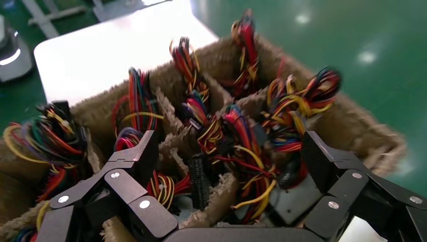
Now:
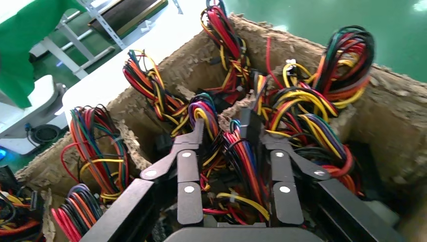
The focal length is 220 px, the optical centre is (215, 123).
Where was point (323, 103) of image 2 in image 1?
[306, 107]
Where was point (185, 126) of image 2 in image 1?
[202, 104]
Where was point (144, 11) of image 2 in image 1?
out of view
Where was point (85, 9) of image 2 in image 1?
out of view
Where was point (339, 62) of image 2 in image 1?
[321, 86]
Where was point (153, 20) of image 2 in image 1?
out of view
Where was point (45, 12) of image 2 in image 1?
out of view
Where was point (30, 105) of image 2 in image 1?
out of view
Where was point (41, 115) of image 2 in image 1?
out of view
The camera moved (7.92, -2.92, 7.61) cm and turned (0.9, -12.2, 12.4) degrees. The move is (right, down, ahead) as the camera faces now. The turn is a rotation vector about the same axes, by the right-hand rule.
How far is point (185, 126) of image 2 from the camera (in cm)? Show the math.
Same point in image 1: (202, 104)
Lens distortion: small
With the camera's turn undone = (202, 104) rotated by (-0.9, 12.2, -12.4) degrees = (245, 105)
Shift in x = 245 - 185 = 60 px
Pixels from centre = 245 - 215 = 30 px
Depth = (focal length * move right - pixels from centre * move ahead) / shift = (220 * 7.92 - 30 * 7.61) / 60 = (1742.4 - 228.3) / 60 = 1514.1 / 60 = 25.2 cm
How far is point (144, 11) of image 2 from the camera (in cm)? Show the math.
Same point in image 1: out of view, so can't triangulate
Estimated depth ≈ 157.7 cm
